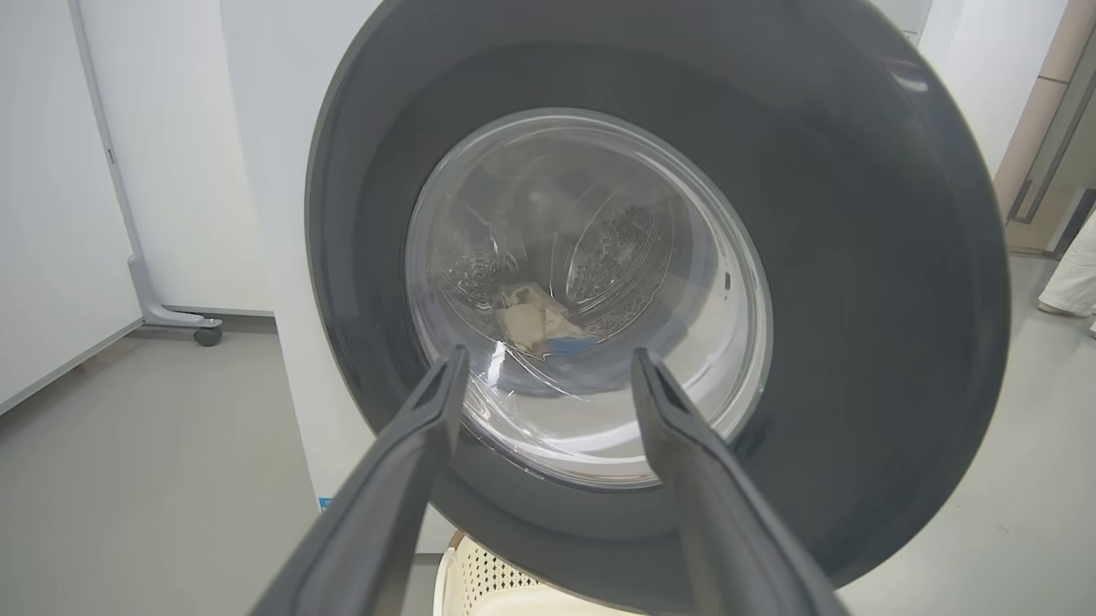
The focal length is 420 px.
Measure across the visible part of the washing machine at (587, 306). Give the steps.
Physical size ≈ 53.6 cm
Edges: (276, 306), (1008, 306)
Size in the image = 1008 − 276 = 732 px
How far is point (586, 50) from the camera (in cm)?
21.9
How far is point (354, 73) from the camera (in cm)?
28.2
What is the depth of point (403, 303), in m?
0.419
